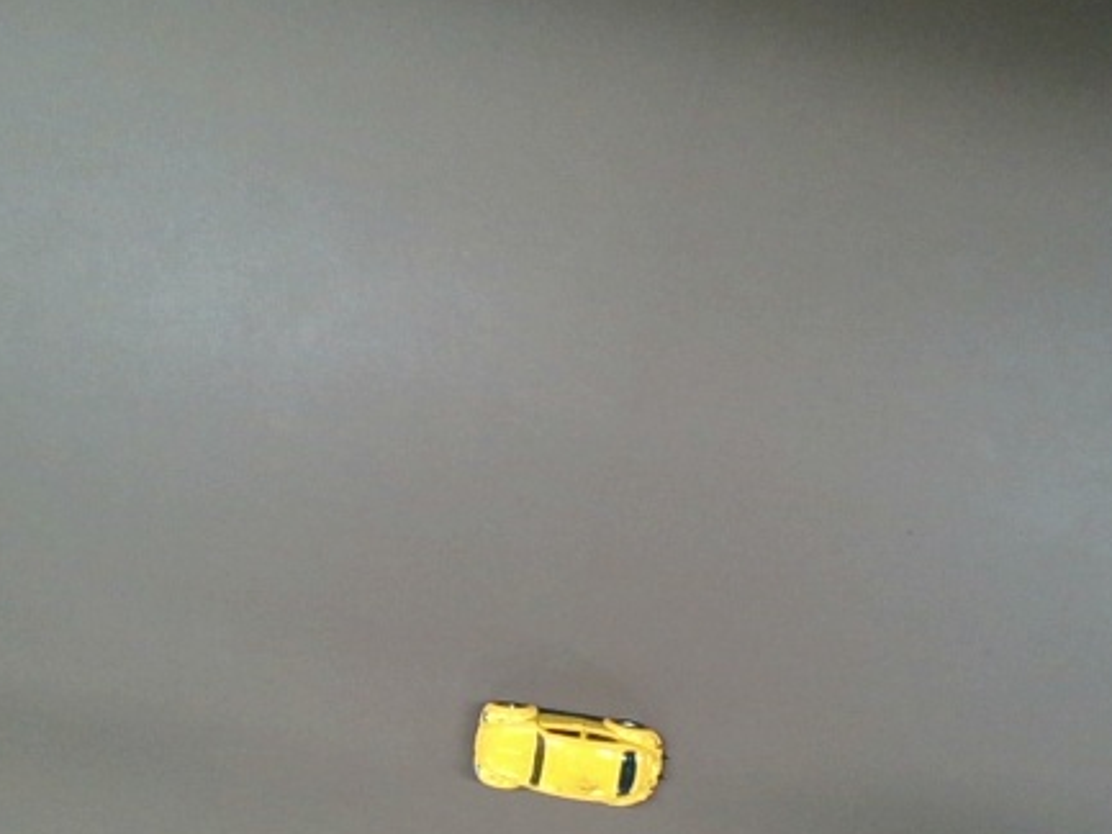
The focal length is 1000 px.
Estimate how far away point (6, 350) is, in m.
0.588
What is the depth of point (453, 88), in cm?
55.8
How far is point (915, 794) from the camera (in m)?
0.570
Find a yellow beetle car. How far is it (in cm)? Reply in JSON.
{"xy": [561, 753], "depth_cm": 54.3}
